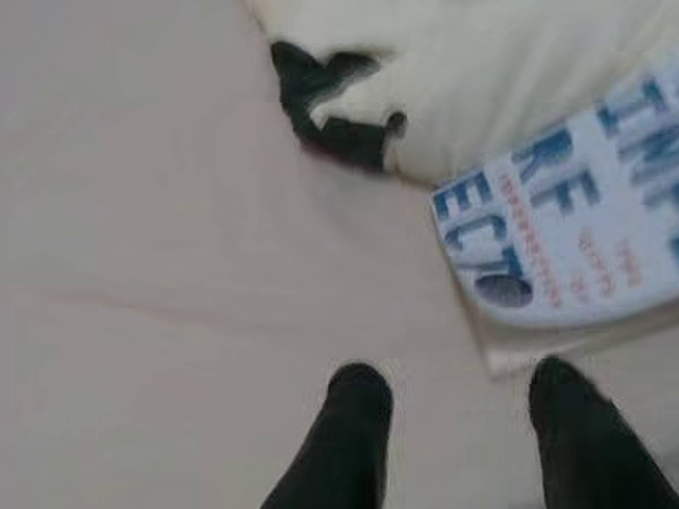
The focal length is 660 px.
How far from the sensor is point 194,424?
415 millimetres

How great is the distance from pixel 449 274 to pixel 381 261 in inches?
1.92

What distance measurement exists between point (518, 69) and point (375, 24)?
14.6 centimetres

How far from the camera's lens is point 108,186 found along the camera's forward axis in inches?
22.45

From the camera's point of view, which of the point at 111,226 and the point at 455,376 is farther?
the point at 111,226

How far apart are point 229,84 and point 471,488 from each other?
424 mm

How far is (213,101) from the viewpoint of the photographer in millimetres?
606

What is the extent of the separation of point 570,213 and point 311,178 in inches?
8.22

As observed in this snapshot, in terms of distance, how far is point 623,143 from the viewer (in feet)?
1.27

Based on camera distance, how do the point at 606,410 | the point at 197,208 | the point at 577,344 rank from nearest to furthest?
the point at 606,410
the point at 577,344
the point at 197,208

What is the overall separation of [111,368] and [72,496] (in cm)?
8.5

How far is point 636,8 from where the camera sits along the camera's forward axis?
0.41 m

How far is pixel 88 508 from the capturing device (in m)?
0.40

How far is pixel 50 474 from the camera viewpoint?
16.46 inches

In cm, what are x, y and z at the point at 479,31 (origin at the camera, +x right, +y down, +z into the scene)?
(9.3, -14.7, 42.8)

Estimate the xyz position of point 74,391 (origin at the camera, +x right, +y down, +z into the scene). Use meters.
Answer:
(-0.174, 0.091, 0.451)

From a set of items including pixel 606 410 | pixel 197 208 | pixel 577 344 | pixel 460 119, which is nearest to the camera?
pixel 606 410

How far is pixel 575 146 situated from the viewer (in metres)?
0.40

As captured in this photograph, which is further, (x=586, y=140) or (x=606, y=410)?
(x=586, y=140)

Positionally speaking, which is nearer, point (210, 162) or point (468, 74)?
point (468, 74)

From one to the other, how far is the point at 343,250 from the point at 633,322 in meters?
0.20

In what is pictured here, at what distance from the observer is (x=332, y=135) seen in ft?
1.61

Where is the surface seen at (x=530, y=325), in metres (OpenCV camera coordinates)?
(0.107, 0.039, 0.354)
